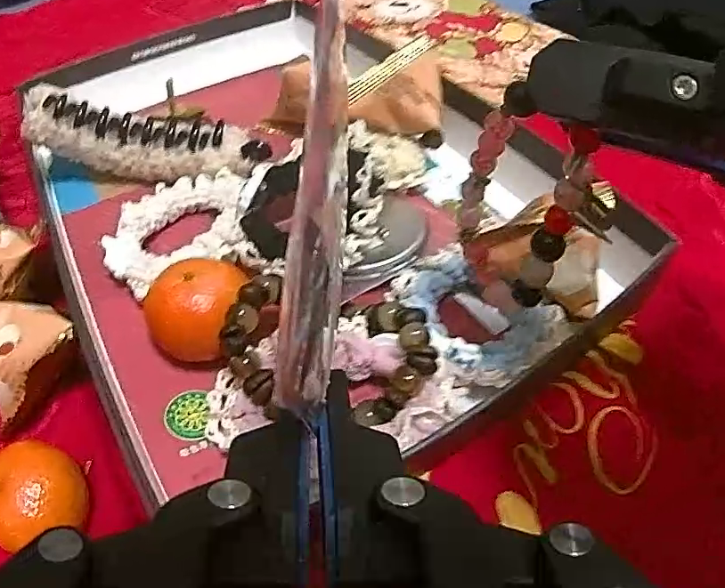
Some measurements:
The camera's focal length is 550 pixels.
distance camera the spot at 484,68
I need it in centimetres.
38.1 centimetres
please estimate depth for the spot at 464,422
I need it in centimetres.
15.3 centimetres
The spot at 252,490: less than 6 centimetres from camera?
nope
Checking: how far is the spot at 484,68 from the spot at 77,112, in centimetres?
29.0 centimetres
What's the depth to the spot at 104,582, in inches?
2.4 inches
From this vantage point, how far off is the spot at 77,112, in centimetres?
23.5 centimetres
